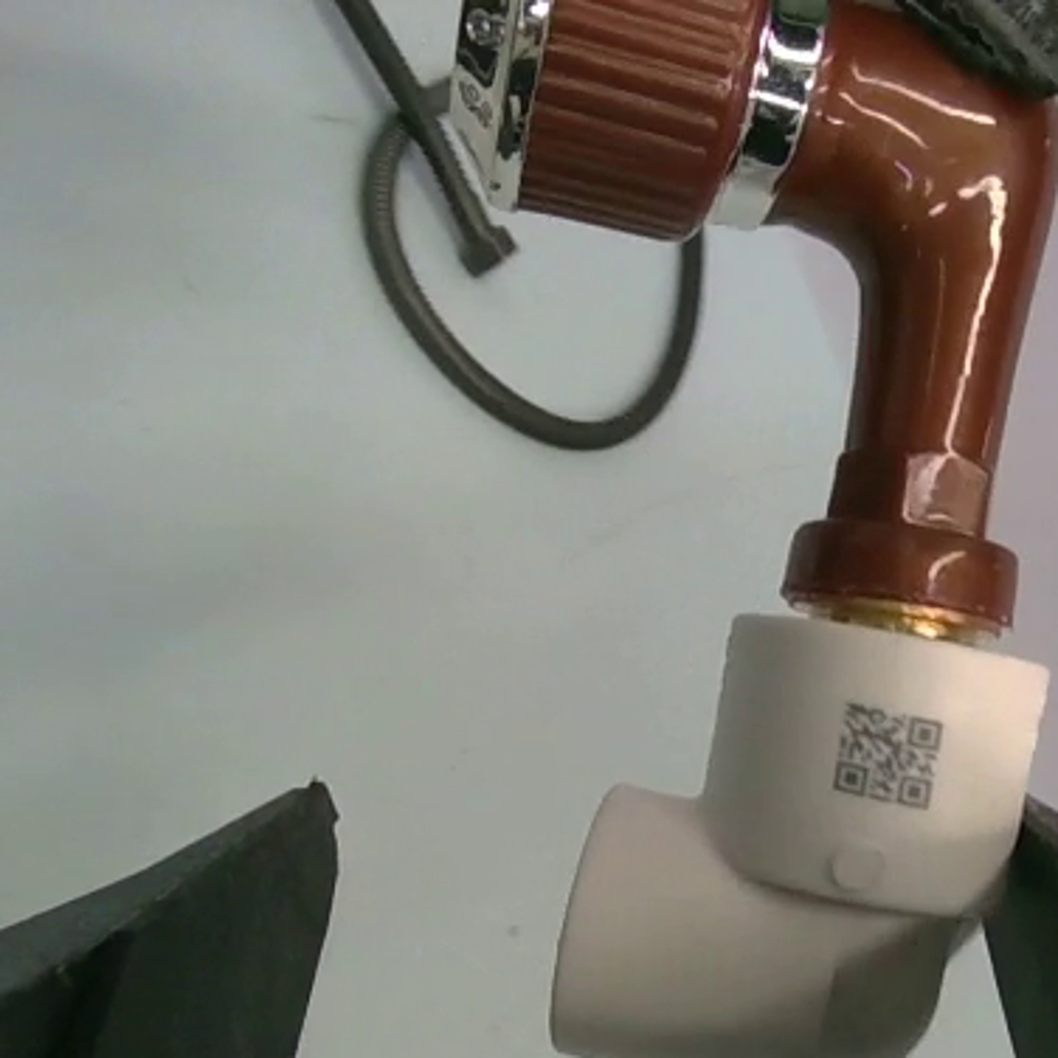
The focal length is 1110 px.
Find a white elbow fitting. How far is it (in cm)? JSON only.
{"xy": [763, 929], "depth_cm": 11.7}
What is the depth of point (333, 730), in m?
0.38
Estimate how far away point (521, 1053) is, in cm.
40.1
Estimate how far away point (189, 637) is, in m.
0.34
